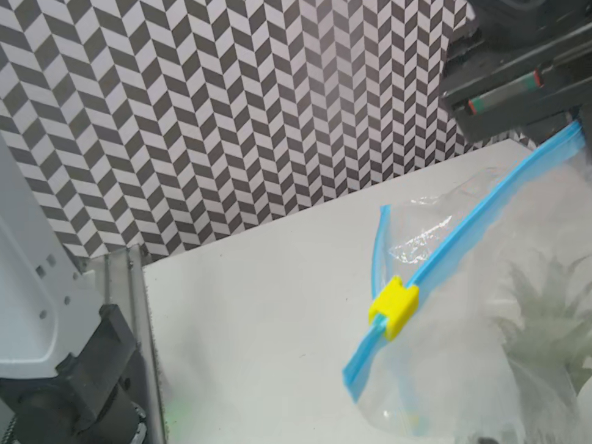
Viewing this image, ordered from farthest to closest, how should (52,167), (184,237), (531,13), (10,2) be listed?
(184,237), (52,167), (10,2), (531,13)

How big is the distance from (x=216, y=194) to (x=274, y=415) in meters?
0.353

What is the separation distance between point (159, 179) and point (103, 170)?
7.1 cm

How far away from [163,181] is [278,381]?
33.6 centimetres

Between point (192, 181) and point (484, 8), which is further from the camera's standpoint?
point (192, 181)

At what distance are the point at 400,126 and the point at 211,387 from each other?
1.656 ft

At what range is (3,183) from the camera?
270 millimetres

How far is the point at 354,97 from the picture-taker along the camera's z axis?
0.661 meters

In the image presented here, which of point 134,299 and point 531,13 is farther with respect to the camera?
point 134,299

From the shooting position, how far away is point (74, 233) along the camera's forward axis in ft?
2.055

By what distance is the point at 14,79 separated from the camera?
0.514 meters

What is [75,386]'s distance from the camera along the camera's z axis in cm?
31.6

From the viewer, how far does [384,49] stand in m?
0.637

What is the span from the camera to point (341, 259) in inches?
22.31

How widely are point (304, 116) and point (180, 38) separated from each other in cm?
20.4

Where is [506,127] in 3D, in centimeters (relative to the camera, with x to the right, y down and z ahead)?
(9.6, -4.0, 17.7)

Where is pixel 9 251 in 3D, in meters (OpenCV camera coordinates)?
(-0.173, 0.017, 0.273)

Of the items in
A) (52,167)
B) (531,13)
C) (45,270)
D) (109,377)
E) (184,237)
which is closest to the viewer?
(531,13)

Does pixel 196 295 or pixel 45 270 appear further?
pixel 196 295

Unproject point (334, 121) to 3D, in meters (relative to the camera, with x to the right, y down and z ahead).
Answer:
(0.068, -0.152, 0.671)

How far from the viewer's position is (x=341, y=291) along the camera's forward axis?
1.702 ft

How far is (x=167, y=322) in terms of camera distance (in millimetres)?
517

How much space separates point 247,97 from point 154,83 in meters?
0.123
